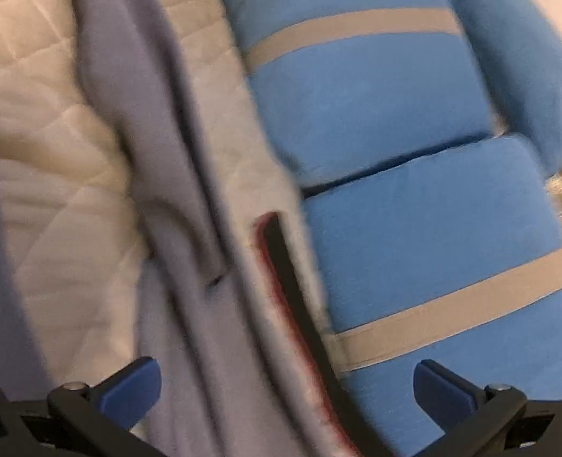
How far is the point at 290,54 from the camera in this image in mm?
492

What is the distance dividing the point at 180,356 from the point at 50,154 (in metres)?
0.13

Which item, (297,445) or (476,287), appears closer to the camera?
(297,445)

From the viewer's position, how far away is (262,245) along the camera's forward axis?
36.3cm

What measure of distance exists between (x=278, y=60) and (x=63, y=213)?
0.39 metres

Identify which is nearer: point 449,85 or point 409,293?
point 409,293

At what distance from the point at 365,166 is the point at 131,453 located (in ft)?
1.49

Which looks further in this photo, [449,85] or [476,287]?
[449,85]

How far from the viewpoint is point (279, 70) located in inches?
19.46

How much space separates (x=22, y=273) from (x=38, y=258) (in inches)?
0.54

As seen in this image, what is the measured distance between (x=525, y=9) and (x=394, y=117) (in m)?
0.41

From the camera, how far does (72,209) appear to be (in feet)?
0.64

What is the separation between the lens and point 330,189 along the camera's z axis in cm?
48.4

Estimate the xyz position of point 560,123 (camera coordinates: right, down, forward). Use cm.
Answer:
(42.8, -17.3, 49.2)

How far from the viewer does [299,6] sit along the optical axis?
0.50 metres

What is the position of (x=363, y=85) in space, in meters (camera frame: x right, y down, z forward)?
(0.102, -0.182, 0.474)

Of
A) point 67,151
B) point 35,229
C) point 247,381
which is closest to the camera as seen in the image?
point 35,229

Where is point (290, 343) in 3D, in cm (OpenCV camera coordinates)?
(0.8, 10.2, 34.3)

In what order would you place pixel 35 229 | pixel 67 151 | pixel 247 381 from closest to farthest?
pixel 35 229, pixel 67 151, pixel 247 381

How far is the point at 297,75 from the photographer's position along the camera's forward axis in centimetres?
48.5

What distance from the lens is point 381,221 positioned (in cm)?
43.7

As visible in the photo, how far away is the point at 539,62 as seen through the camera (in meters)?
0.51

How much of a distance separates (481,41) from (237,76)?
0.40 metres
